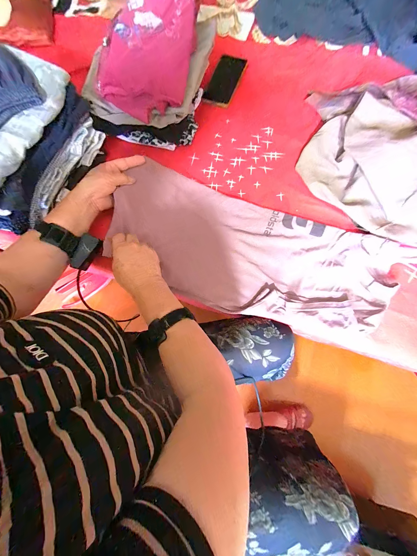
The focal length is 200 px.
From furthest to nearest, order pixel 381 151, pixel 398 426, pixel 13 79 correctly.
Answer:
pixel 398 426 > pixel 381 151 > pixel 13 79

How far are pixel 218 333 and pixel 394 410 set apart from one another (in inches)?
39.32

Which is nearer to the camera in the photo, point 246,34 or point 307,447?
point 307,447

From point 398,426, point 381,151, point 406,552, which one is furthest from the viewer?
point 398,426

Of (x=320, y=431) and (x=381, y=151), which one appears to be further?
(x=320, y=431)

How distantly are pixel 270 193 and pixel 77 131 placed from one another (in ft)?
1.394

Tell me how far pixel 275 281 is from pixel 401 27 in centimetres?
80.9

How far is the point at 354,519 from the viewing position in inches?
12.66

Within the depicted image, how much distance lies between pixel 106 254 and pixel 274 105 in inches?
21.72

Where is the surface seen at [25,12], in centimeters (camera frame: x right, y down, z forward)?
(-51.5, -74.9, 57.7)

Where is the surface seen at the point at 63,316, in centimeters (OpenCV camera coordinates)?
(-18.5, 5.0, 26.2)

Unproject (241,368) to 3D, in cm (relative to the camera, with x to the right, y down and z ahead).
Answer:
(6.4, 17.5, 39.4)

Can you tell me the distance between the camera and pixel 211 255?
0.431 metres

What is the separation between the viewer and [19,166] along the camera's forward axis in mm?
328

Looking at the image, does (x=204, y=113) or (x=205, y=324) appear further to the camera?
(x=204, y=113)

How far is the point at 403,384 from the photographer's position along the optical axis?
95.6 cm

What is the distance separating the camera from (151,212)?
0.435m

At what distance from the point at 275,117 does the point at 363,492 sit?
48.54 inches

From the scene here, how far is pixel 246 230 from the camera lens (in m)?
0.435

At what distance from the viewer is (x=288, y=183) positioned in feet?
1.530

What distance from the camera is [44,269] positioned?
35.5cm

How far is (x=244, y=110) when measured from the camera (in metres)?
0.517

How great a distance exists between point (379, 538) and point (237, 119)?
1.151 meters
